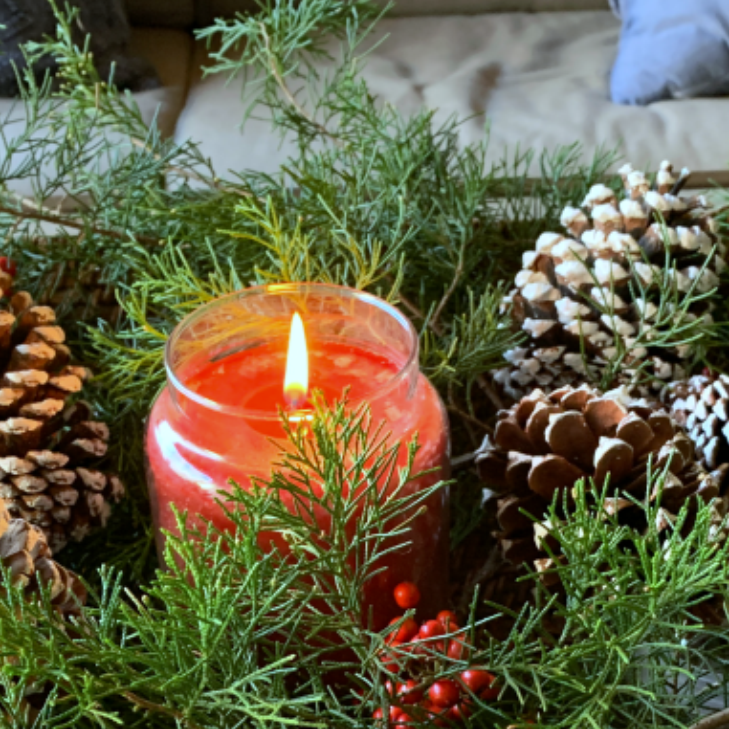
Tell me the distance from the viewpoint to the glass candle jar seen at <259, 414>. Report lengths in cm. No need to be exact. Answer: Estimated at 57 centimetres.
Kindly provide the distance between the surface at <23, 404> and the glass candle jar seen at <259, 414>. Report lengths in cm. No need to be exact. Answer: Straight line: 12 centimetres.
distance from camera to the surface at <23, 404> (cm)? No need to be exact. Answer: Depth: 64 centimetres.
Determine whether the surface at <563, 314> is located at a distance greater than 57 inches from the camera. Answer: No.
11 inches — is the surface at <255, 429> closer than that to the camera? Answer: No.
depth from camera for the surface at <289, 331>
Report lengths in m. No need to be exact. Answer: Depth: 0.60 metres.
